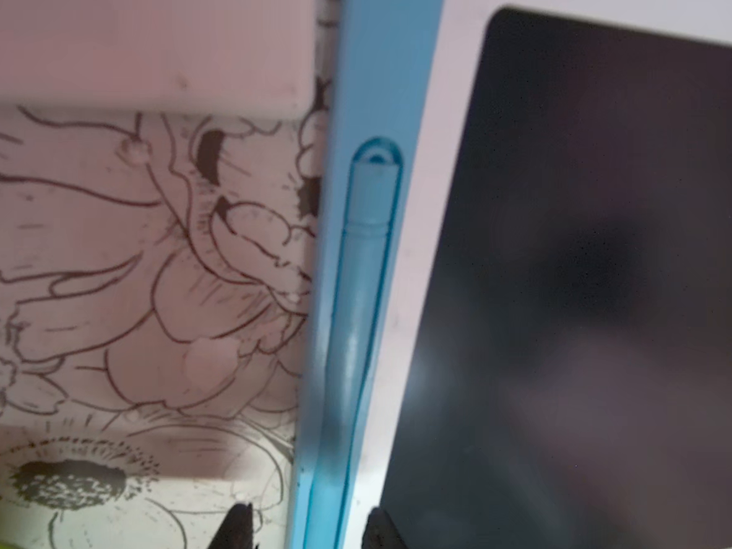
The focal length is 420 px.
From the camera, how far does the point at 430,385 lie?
10.4cm

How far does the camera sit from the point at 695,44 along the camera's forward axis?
0.092m

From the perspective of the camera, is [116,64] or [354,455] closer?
[116,64]

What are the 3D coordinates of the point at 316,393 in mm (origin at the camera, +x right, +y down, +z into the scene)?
(-12, 26, 93)

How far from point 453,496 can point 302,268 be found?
83 millimetres

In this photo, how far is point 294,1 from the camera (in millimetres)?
66

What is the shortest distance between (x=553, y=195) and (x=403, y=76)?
0.136 ft

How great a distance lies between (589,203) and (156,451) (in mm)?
109

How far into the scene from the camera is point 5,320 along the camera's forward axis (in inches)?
2.66

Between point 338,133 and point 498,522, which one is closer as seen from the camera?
point 338,133

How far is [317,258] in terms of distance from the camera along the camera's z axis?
0.083 meters

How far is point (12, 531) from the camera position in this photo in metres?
0.084

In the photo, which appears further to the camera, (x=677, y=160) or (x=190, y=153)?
(x=677, y=160)

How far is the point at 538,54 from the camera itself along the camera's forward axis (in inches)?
3.17

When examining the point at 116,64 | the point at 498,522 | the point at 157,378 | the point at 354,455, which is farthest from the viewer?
the point at 498,522

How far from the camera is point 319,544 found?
4.45 inches

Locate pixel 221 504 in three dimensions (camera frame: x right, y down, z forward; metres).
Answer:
(-0.038, 0.056, 0.101)

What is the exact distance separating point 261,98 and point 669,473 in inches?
6.95

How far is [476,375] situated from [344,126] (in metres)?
0.066

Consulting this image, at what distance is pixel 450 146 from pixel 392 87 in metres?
0.016

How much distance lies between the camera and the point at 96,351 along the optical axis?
76mm

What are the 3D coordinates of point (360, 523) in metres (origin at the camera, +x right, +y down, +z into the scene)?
(-0.002, 0.066, 0.115)

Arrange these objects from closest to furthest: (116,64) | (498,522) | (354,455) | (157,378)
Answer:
(116,64) < (157,378) < (354,455) < (498,522)
